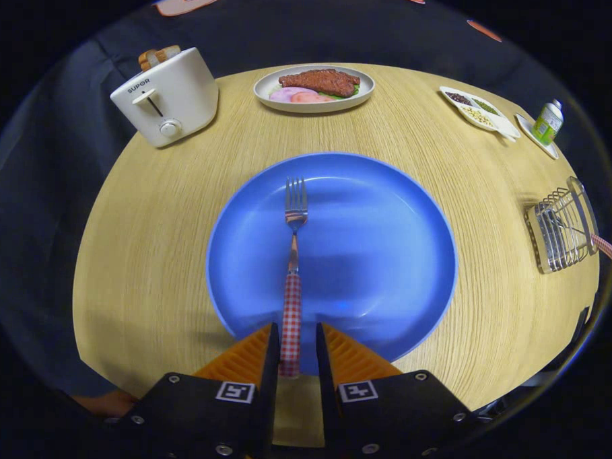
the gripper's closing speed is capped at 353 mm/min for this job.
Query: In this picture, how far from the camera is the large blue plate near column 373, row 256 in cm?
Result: 18.1cm from the camera.
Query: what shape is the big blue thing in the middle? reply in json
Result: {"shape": "round"}
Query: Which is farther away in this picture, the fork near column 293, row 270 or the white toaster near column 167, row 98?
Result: The farther one is the white toaster.
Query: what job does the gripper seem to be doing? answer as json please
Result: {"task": "picking up or placing a fork at the blue plate"}
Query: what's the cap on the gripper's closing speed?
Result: the closing speed is capped at 353 mm/min.
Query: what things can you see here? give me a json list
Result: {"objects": ["toaster", "blue plate", "fork", "oval dish with food", "divided dish with food", "small bottle", "wire basket", "table", "gripper"]}
